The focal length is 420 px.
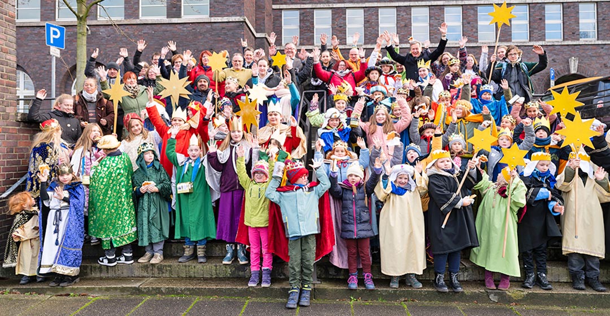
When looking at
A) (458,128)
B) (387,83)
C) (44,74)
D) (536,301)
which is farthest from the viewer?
(44,74)

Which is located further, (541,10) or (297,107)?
(541,10)

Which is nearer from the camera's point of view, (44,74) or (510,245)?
(510,245)

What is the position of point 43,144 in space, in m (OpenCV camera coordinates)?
(-3.52, -0.18, 5.66)

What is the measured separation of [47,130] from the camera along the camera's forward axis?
5.66m

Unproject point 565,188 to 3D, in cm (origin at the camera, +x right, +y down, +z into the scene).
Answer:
(324, 38, 523)

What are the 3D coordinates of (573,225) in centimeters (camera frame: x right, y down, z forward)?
(327, 82, 513)

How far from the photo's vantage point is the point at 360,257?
17.1 ft

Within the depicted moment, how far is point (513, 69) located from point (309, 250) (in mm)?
5667

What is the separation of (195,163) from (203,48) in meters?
12.9

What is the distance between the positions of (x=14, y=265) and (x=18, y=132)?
75.9 inches

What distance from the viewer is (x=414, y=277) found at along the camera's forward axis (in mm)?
5105

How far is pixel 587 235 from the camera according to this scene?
5.08 meters

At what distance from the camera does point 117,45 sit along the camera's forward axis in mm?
17656

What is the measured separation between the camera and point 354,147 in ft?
21.1

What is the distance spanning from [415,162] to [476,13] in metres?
19.0

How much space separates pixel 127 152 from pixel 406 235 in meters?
3.95

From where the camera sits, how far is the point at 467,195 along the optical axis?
16.8 ft

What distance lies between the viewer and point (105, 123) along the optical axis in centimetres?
687

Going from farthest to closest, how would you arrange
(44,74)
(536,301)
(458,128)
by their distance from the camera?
(44,74)
(458,128)
(536,301)

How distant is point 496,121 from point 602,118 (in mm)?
1955

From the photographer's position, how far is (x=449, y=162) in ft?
16.6

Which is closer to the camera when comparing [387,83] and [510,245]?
[510,245]
